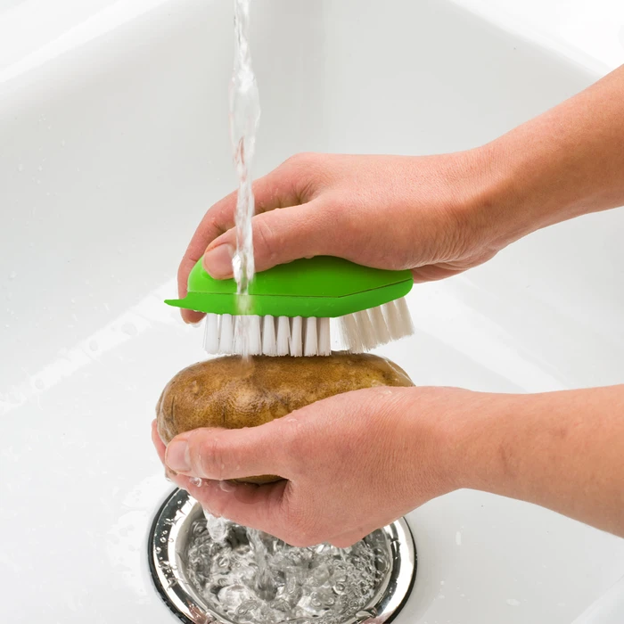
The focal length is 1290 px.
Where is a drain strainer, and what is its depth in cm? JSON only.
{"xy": [283, 578], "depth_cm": 57.4}
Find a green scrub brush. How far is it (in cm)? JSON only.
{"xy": [301, 307], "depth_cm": 51.9}
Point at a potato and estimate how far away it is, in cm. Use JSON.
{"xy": [263, 390], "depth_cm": 51.5}
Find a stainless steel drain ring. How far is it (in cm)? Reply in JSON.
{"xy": [196, 607], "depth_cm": 56.2}
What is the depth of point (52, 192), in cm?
63.9
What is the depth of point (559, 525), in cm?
58.7
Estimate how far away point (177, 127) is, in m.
0.692
